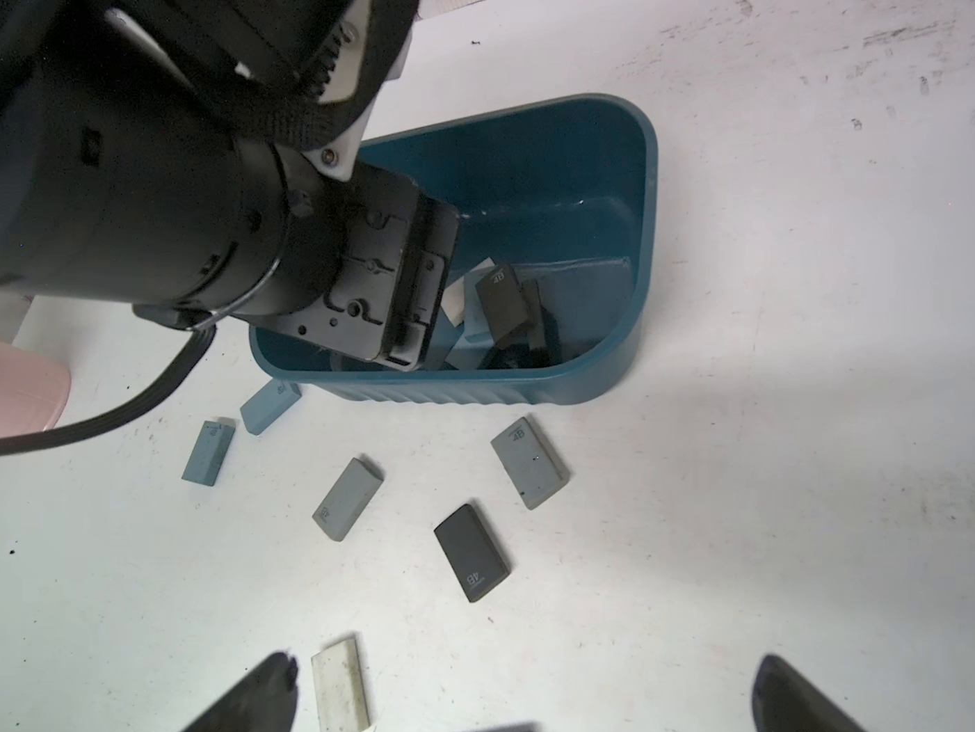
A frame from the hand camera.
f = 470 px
Question: Operator question: is the grey eraser at pixel column 355, row 488 to the gripper's left in this view?
Answer: yep

Question: Need depth of the small blue eraser at pixel column 215, row 433 from the camera. (in mm)
Answer: 358 millimetres

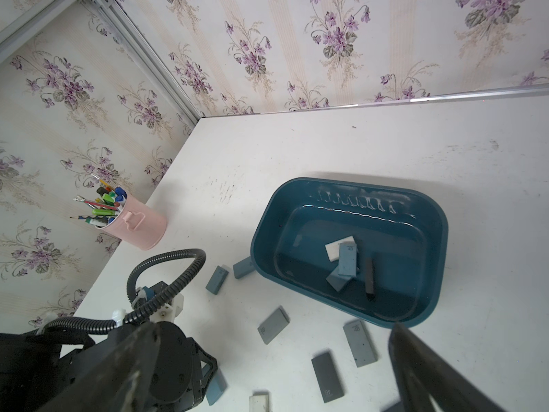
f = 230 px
Question: Operator question: is the pale eraser at pixel column 334, row 246 to the gripper's left in this view?
Answer: nope

Question: Need depth of the black eraser at pixel column 322, row 362 from the camera. (in mm)
Answer: 299 millimetres

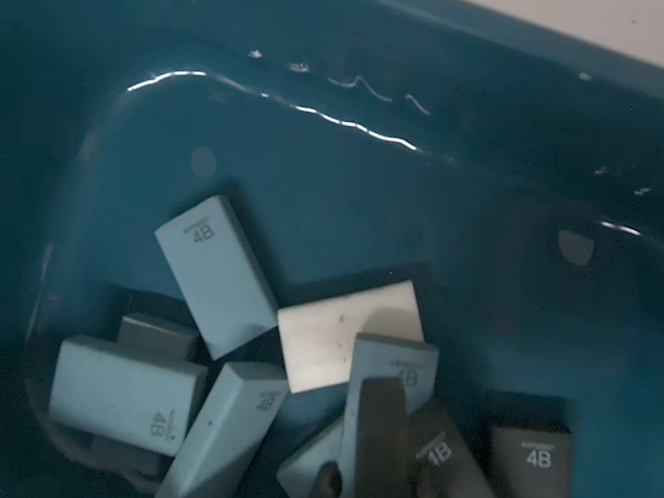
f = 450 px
Question: Operator question: is the white eraser at pixel column 321, row 325 to the gripper's left in this view?
Answer: yep

Question: Need depth of the dark eraser at pixel column 438, row 445 from the camera. (in mm)
Answer: 120 millimetres

